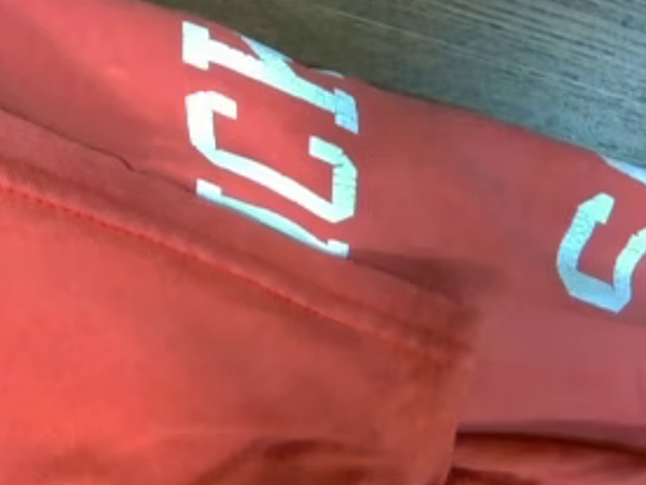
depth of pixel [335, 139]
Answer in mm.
Approx. 176 mm.
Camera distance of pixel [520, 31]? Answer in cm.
Approx. 19.8 cm.
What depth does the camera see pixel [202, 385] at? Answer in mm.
Approx. 180 mm.
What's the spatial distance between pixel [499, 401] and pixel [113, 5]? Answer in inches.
Approx. 5.9 in.
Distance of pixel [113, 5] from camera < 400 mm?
Yes.
